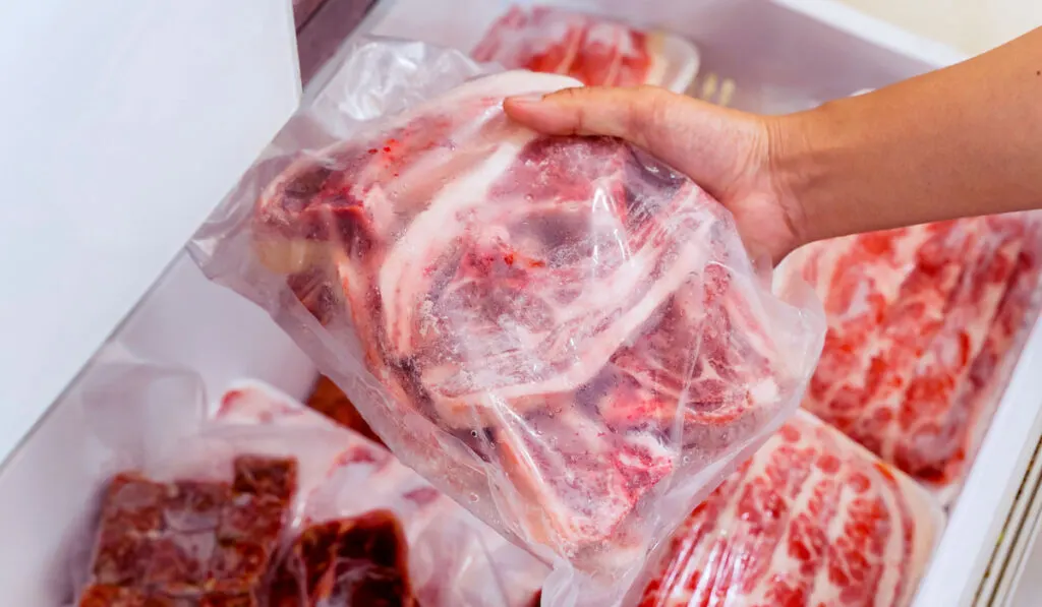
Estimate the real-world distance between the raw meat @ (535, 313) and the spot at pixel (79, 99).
192 mm.

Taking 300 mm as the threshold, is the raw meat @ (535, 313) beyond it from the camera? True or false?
True.

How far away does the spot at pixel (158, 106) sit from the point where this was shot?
458 mm.

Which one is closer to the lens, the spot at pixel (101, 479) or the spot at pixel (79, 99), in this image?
The spot at pixel (79, 99).

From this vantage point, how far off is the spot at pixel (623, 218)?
510 mm.

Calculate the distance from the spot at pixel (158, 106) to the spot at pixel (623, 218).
195 mm.

